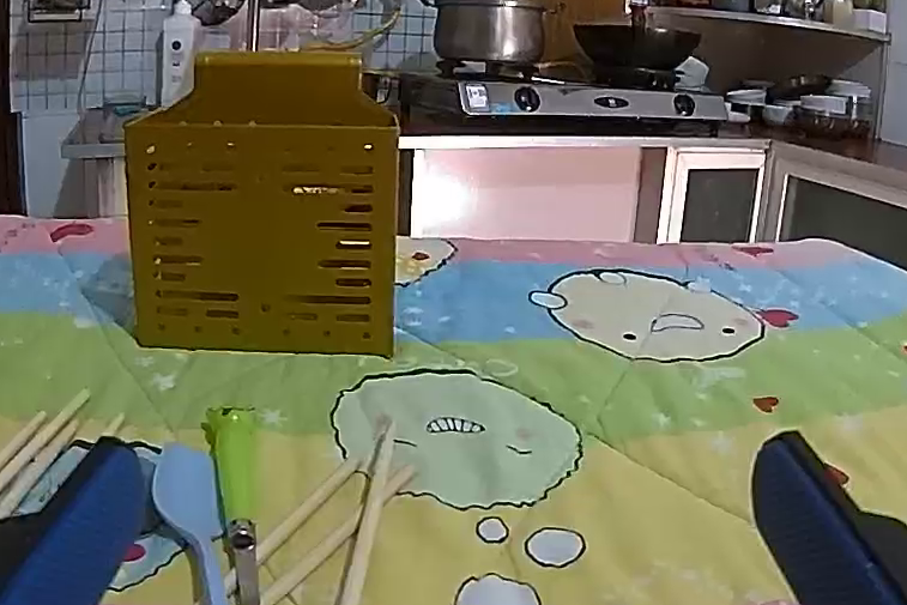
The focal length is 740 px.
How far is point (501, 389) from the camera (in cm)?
37.0
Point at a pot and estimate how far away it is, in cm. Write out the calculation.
Pixel: (488, 25)
Endpoints: (434, 25), (545, 25)
Size in the image = 545 - 434 = 111 px
Physical size ≈ 24.1 cm
Distance from the camera = focal length × physical size / size in the image = 740 × 24.1 / 111 = 160.7 cm
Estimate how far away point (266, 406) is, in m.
0.337
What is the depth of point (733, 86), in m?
2.242
